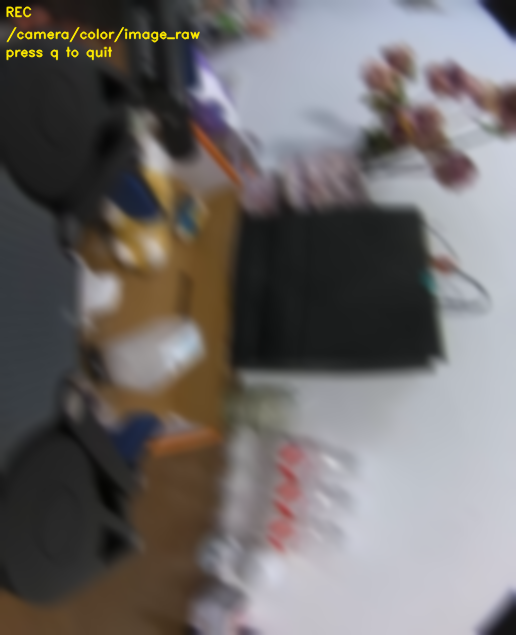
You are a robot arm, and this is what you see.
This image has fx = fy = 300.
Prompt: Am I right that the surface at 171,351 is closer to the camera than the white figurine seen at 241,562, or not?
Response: Yes.

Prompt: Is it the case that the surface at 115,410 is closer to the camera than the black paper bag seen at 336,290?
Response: Yes.

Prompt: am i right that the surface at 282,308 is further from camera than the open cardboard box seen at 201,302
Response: Yes.

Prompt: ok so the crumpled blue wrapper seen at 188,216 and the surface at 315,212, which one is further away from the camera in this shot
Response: The surface at 315,212.

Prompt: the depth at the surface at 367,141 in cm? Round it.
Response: 42 cm.

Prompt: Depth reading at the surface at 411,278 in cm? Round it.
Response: 35 cm.

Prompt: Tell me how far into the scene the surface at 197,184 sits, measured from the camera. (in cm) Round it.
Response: 38 cm.

